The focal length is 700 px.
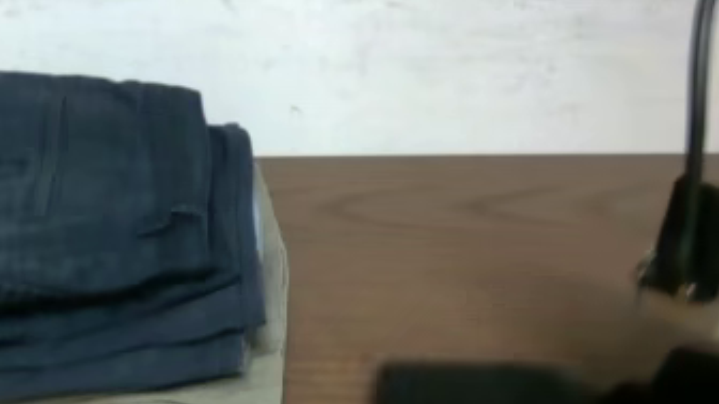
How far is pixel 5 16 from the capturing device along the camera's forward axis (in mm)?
538

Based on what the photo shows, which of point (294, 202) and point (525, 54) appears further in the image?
point (525, 54)

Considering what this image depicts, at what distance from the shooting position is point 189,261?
1.107 feet

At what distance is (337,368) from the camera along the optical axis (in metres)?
0.366

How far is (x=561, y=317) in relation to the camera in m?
0.421

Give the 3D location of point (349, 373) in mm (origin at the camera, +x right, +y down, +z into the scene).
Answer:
(-5, 91, 365)

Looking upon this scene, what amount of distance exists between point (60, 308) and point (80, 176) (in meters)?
0.103

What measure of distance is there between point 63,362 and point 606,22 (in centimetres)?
49.6

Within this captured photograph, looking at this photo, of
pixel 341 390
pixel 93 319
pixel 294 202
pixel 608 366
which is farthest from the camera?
pixel 294 202

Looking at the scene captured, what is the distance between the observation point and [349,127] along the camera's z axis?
608mm

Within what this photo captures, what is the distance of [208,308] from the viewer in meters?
0.332

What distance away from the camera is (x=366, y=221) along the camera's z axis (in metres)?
0.516

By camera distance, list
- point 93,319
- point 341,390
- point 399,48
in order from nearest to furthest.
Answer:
point 93,319, point 341,390, point 399,48

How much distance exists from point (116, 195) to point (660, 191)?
43.1 centimetres

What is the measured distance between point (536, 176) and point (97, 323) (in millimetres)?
399

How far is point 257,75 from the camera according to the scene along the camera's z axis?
1.904ft

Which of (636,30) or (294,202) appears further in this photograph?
(636,30)

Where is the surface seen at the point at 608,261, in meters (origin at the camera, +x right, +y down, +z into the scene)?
(0.168, 0.041, 0.479)

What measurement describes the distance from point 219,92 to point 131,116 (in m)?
0.150

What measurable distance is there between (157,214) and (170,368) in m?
0.085

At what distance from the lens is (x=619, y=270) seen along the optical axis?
0.471 m

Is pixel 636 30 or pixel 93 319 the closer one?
pixel 93 319

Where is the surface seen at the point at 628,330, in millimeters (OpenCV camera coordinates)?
(157, 76, 413)
